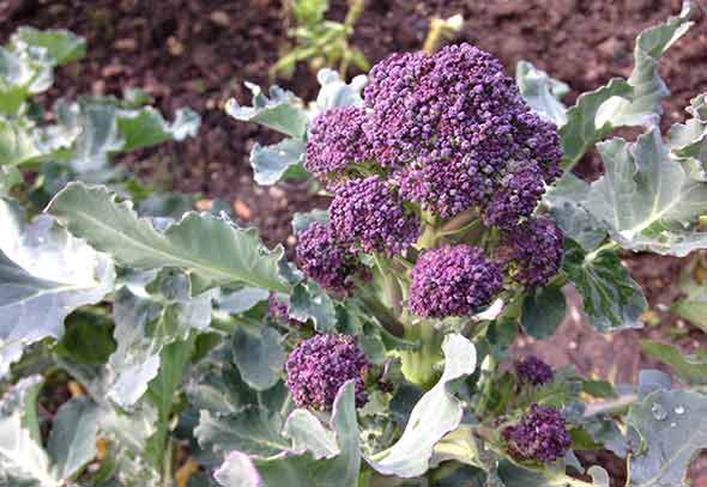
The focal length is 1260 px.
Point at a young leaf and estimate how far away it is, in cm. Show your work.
Position in the image: (169, 245)
Edge pixels: (49, 205), (286, 286)
Span in pixels = √((286 − 49)² + (286 − 205)²) = 250 px
Real span ≈ 10.7 cm
Distance from the camera = focal length × real span / span in pixels = 1260 × 10.7 / 250 = 53.9 cm
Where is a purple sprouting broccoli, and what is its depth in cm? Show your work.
Position in the image: (459, 133)
Edge pixels: (370, 73), (543, 190)
Span in pixels = √((543 − 370)² + (190 − 73)²) = 209 px
Real span ≈ 8.5 cm
Distance from the camera = focal length × real span / span in pixels = 1260 × 8.5 / 209 = 51.2 cm
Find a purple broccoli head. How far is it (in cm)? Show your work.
Position in the image: (453, 281)
Edge pixels: (410, 293), (500, 269)
Span in pixels = √((500 − 410)² + (293 − 269)²) = 93 px
Real span ≈ 3.7 cm
Distance from the camera = focal length × real span / span in pixels = 1260 × 3.7 / 93 = 50.1 cm
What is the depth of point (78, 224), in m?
0.527
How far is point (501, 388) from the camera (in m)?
0.613
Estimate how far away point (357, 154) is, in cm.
53.6
